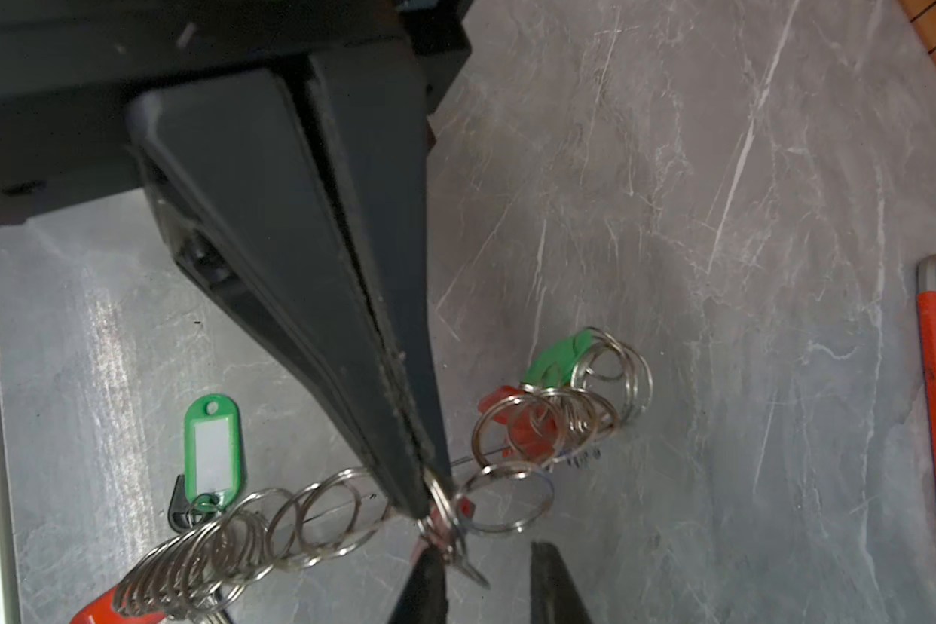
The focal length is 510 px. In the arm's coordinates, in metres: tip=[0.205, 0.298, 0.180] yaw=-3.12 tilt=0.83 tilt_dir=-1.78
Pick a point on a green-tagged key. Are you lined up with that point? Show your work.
Green-tagged key: at (209, 442)
Going straight down, the gripper lands at: (401, 508)
Offset right in the image ≈ -0.089 m
Offset up in the image ≈ 0.029 m
Image right, in the arm's axes = (cos(yaw), sin(yaw)) = (cos(-3.12), sin(-3.12)) = (-1.000, -0.022)
Image up, in the arm's axes = (-sin(yaw), cos(yaw)) = (0.022, -1.000)
Move = offset right × image right + offset up × image up = -0.089 × (-1.000, -0.022) + 0.029 × (0.022, -1.000) = (0.090, -0.027) m
New position = tip + move = (0.205, 0.298) + (0.090, -0.027) = (0.295, 0.271) m
Distance to move = √(0.090² + (-0.027)²) = 0.094 m
Lined up (within 0.02 m)? 0.094 ≥ 0.02, so no
